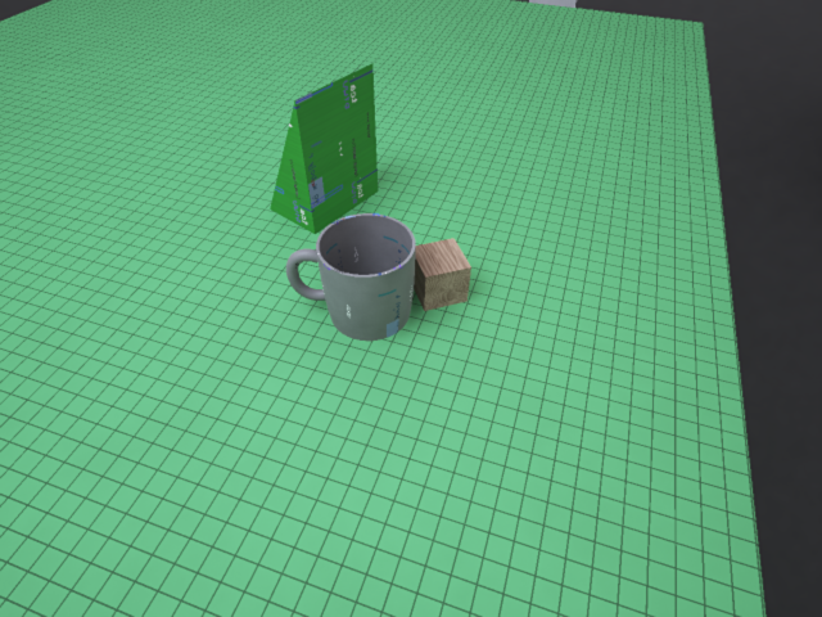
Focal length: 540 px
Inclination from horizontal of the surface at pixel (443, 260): 0°
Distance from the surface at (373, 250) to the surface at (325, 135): 11.8 cm
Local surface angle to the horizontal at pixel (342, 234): 90°
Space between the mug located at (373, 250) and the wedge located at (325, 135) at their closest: 8.3 cm
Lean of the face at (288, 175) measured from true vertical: 0°
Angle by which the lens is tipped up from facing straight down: 44°
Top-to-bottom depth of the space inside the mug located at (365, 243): 7.2 cm
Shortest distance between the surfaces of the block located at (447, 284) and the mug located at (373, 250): 0.7 cm
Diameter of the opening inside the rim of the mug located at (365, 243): 7.2 cm
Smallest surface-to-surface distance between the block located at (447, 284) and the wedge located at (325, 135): 11.7 cm
